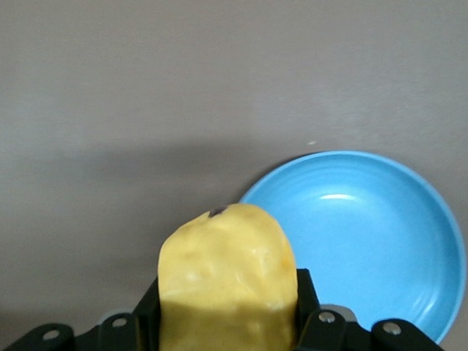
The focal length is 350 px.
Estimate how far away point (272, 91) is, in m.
0.301
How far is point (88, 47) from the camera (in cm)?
30.9
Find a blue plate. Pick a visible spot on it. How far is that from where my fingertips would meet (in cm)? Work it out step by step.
Where the fingertips would meet: pixel (234, 285), depth ≈ 16.4 cm
Blue plate: pixel (373, 231), depth ≈ 29.7 cm
Ahead = object depth - fingertip depth = 29.7 - 16.4 = 13.3 cm
Right of the fingertips ≈ 10.9 cm
Down from the fingertips ≈ 0.2 cm
Straight-line distance = √(ahead² + right² + down²) = √(13.3² + 10.9² + 0.2²) = 17.2 cm
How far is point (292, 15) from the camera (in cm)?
29.6
